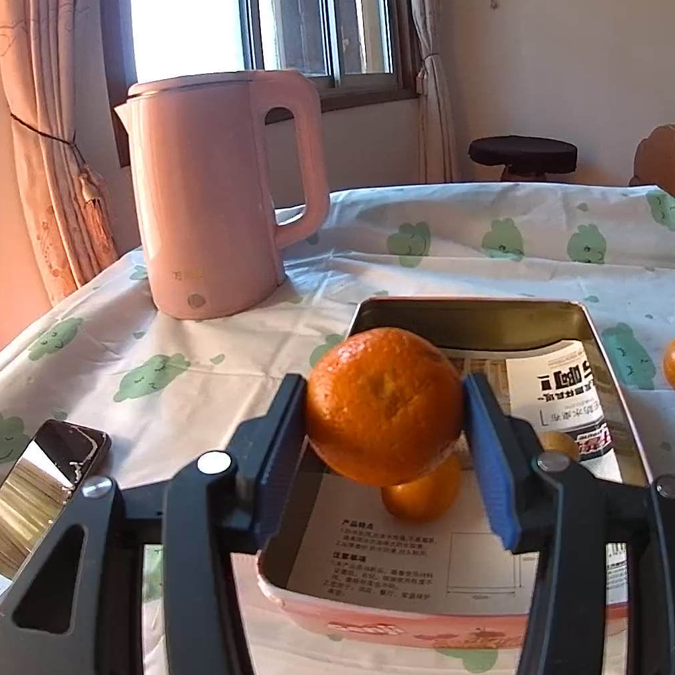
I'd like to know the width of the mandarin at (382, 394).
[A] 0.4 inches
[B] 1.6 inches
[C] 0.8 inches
[B] 1.6 inches
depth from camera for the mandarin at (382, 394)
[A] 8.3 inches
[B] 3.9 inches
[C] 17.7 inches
[B] 3.9 inches
